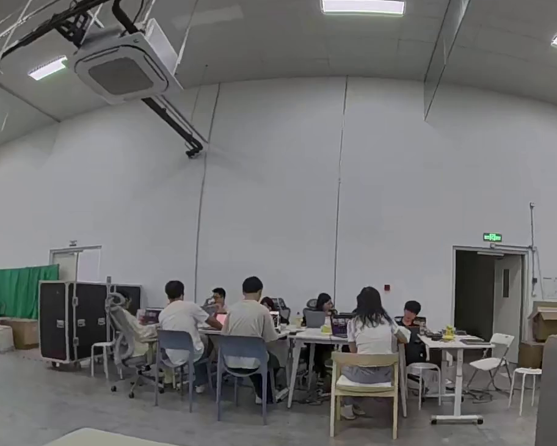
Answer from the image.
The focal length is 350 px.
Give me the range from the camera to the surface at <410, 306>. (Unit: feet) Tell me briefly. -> Maybe 13.6 feet.
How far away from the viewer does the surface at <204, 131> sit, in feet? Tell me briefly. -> It's 23.7 feet away.
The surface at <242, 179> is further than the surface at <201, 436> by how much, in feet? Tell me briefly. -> That's about 14.1 feet.
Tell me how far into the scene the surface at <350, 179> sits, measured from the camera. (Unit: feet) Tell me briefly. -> The camera is 20.7 feet from the surface at <350, 179>.
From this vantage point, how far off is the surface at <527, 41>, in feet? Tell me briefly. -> I'd say 14.7 feet.
